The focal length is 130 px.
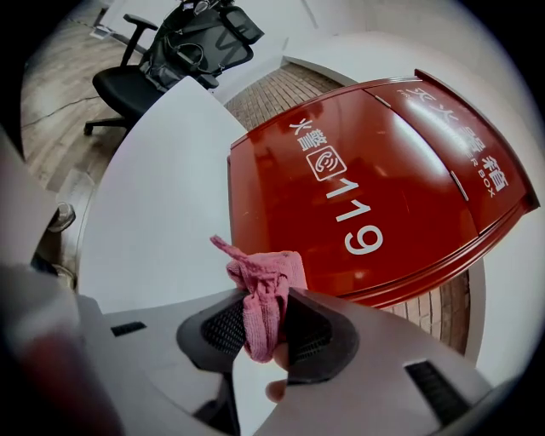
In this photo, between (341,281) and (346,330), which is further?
(341,281)

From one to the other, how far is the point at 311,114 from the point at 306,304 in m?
0.258

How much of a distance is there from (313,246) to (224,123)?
0.413m

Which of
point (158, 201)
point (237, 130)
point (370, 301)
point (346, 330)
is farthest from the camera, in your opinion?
point (237, 130)

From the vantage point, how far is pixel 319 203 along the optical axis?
0.433 ft

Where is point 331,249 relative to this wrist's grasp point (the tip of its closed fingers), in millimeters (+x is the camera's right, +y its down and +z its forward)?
(68, -28, 9)

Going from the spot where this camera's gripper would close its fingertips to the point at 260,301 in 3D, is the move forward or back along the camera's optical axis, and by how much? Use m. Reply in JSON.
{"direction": "back", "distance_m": 0.021}

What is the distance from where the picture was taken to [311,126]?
16.4 centimetres

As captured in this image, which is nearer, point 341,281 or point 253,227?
point 341,281

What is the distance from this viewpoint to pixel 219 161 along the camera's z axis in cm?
24.2

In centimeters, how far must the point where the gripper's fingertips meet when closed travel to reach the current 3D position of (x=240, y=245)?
7.7

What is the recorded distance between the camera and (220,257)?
0.176m

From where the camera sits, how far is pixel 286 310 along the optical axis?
88 millimetres

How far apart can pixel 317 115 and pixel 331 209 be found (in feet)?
0.546

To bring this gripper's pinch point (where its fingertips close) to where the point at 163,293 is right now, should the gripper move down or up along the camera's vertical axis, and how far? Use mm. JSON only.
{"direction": "down", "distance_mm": 18}

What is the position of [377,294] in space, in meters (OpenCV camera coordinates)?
(0.095, 0.062, 0.084)

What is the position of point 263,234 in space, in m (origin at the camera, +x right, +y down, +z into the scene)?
(-0.007, 0.014, 0.158)

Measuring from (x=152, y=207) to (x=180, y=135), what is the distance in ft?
0.476

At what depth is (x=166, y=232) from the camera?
12.3 cm

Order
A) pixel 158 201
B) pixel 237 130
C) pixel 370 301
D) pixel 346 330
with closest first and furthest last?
pixel 346 330 < pixel 370 301 < pixel 158 201 < pixel 237 130

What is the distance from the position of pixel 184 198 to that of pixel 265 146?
0.152 metres

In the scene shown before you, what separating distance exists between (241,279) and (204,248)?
8.9 centimetres

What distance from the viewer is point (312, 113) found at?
0.557ft

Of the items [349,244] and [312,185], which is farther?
[312,185]

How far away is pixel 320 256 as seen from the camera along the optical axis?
119 millimetres

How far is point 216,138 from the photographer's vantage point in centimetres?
25.9

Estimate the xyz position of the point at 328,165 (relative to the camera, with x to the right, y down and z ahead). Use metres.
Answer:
(0.070, -0.069, 0.137)
